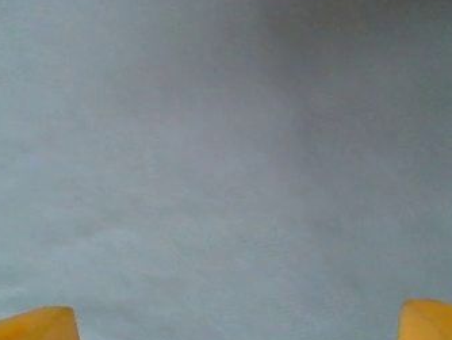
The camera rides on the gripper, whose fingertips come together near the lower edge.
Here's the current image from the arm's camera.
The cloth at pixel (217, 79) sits 10.2 centimeters from the gripper's fingertips.
